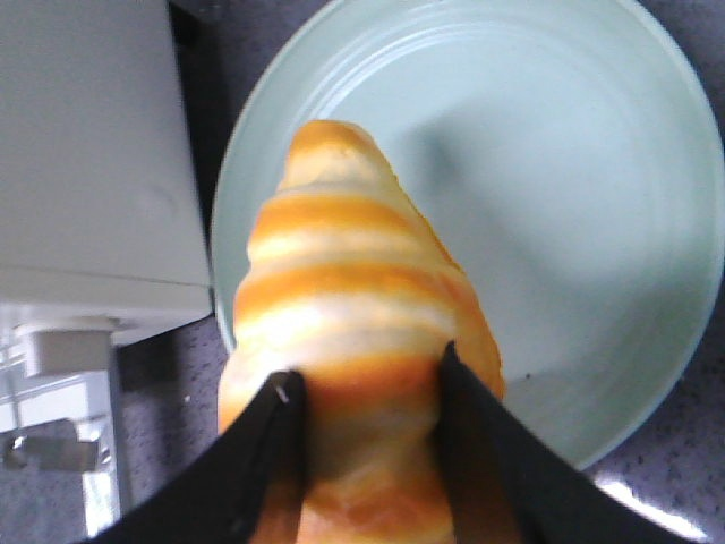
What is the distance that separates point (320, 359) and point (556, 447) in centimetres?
10.4

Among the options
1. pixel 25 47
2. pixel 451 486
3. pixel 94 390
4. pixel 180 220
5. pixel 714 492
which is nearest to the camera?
pixel 451 486

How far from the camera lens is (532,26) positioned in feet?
0.640

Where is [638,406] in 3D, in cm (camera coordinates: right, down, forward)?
(7.7, 4.1, 15.6)

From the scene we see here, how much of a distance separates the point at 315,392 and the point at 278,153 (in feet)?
0.555

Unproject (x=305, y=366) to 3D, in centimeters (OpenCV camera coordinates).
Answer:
(-1.0, 2.0, 10.4)

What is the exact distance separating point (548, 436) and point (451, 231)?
81mm

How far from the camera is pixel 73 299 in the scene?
191 mm

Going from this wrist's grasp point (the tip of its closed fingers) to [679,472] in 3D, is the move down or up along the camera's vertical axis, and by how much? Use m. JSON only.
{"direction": "down", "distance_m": 0.032}

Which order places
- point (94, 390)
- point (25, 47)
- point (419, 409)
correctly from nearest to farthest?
point (419, 409)
point (25, 47)
point (94, 390)

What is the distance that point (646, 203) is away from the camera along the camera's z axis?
0.175m

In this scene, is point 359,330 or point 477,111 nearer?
point 359,330

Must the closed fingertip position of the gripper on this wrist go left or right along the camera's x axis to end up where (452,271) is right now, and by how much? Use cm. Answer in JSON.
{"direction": "right", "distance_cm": 1.9}

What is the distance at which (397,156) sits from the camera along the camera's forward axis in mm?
233

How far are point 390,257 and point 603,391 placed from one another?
9.6cm

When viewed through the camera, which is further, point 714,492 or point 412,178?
point 412,178

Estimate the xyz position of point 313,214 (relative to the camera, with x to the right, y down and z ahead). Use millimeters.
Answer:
(-10, -9, 119)

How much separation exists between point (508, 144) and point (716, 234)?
0.079m

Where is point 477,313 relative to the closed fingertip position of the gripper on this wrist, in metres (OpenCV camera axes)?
(0.024, -0.019, 0.011)

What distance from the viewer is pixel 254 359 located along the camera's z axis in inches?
4.35

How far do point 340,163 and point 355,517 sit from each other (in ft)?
0.250

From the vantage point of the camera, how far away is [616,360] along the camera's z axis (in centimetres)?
17.1

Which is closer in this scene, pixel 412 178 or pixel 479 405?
pixel 479 405

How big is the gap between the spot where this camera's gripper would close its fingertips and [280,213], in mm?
47

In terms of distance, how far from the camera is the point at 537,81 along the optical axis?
0.200 meters

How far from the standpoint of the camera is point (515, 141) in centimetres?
20.6

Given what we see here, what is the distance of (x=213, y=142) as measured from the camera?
0.299m
